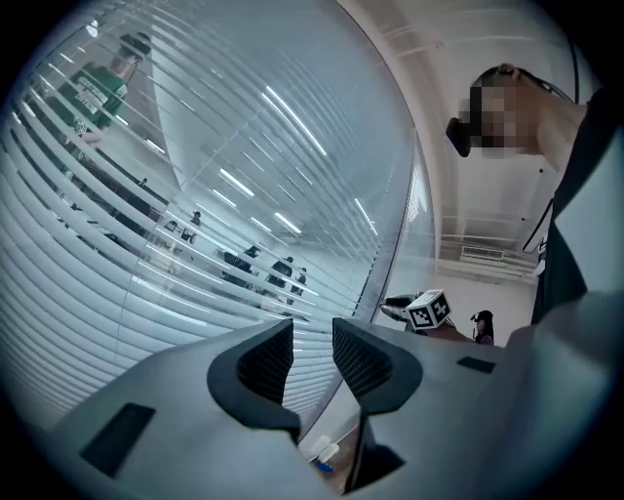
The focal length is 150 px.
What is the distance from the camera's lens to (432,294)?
0.28m

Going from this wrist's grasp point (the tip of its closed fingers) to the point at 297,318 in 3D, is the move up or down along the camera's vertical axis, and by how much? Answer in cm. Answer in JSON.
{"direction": "down", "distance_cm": 8.2}

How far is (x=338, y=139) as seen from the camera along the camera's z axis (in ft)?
0.87

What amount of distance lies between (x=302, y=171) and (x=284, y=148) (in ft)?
0.15

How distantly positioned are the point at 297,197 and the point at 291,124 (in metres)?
0.12

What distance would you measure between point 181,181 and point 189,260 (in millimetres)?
91

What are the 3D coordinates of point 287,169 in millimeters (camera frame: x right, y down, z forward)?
(-37, -121, 207)

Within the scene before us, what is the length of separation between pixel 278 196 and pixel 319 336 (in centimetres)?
30.2

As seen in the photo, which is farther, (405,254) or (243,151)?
(405,254)

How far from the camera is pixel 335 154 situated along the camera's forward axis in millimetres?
267

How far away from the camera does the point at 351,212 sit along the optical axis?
0.32 m

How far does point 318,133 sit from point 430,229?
5.095 feet

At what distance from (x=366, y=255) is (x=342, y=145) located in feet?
0.91

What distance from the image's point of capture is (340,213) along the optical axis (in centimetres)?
29.7

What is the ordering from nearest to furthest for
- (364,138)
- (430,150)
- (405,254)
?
(364,138) < (405,254) < (430,150)

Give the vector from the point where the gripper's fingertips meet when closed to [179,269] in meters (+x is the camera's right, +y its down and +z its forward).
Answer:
(-0.160, -0.030, 0.027)

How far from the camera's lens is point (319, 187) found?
9.91 inches

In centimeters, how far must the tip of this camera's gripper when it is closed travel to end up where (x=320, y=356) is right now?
29.9

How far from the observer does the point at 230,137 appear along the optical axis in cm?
14.8

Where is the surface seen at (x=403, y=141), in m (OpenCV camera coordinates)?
(0.427, -0.504, 0.531)

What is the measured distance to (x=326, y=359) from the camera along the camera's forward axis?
335mm

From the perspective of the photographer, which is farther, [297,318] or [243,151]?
[297,318]

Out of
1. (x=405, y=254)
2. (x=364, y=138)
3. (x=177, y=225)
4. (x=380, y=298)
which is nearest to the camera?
(x=177, y=225)

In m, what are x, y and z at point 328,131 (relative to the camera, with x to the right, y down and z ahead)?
(0.033, -0.233, 0.246)

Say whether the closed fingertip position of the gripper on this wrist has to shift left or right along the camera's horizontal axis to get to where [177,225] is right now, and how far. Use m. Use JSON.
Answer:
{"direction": "left", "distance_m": 0.157}

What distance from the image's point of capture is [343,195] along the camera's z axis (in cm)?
29.5

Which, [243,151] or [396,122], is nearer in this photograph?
[243,151]
